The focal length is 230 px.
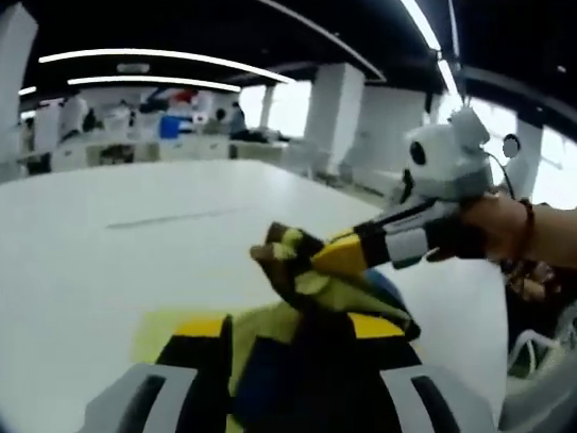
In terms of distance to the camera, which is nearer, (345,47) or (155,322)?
(155,322)

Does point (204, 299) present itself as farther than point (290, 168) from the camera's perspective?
No

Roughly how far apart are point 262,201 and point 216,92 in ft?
20.25

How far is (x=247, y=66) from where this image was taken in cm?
439.2

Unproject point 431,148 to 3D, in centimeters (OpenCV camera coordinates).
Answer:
(11.9, -5.7, 15.4)

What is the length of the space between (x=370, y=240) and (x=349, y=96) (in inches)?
180.06

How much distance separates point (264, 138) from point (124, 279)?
8.957 ft

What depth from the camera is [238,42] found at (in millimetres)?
3420

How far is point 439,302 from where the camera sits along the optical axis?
265 millimetres

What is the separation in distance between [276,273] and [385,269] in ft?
0.85

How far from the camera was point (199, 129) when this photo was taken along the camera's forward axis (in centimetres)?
447.5

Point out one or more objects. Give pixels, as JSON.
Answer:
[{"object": "white table", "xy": [65, 248]}, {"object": "yellow template", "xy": [166, 333]}]

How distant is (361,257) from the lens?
156mm

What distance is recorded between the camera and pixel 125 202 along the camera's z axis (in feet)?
1.31

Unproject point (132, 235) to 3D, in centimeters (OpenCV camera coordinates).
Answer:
(-24.5, 2.9, 29.3)

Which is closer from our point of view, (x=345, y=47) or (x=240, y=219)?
(x=240, y=219)

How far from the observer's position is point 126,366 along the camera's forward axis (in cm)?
11.3

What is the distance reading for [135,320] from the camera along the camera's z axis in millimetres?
158
